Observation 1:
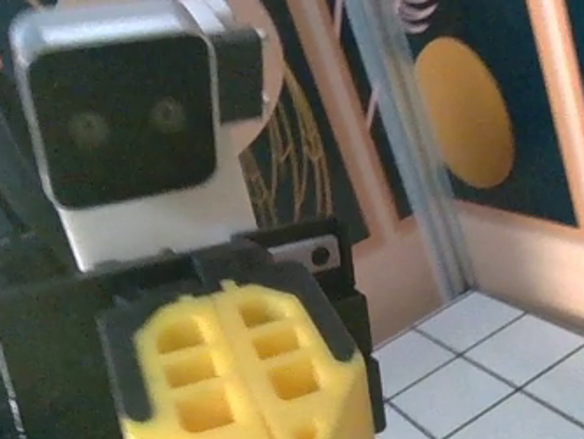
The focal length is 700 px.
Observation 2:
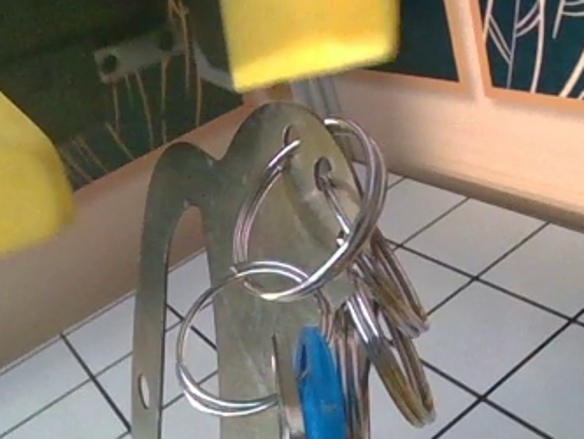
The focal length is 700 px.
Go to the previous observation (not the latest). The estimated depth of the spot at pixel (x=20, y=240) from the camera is 0.255 meters.
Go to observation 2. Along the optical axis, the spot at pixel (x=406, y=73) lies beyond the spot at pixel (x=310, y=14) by 0.589 meters.
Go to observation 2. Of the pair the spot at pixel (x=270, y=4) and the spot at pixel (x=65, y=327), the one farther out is the spot at pixel (x=65, y=327).
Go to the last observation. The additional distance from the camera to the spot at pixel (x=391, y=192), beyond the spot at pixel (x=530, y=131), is 0.137 meters.
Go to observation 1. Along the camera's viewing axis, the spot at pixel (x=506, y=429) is 0.627 meters out.
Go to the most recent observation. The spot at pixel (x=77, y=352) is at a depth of 0.688 meters.
